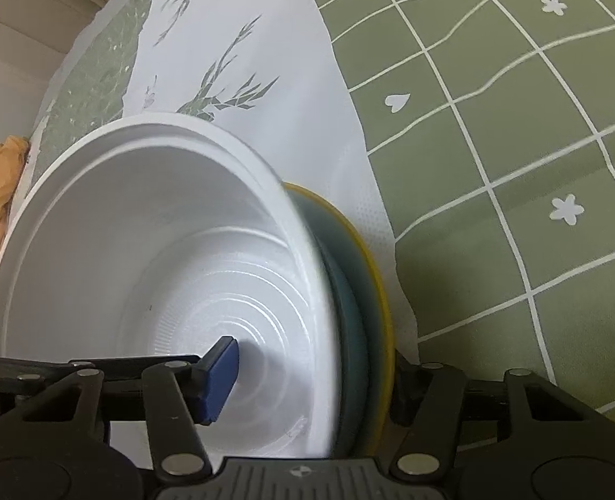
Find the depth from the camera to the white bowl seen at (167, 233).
14.7 centimeters
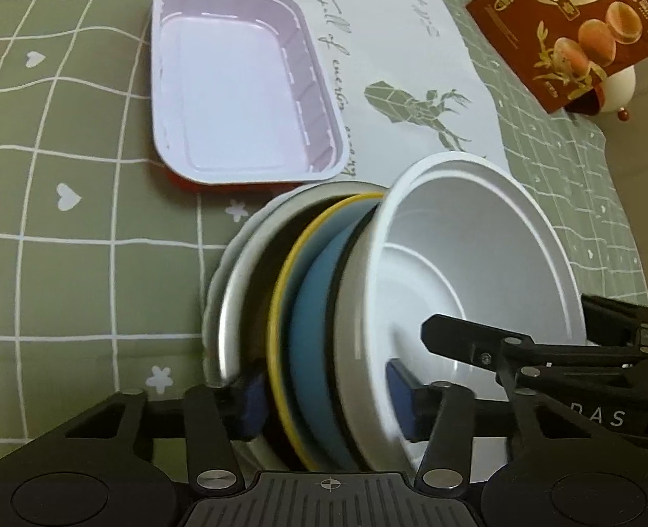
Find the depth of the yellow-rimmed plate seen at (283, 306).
15.2 centimeters
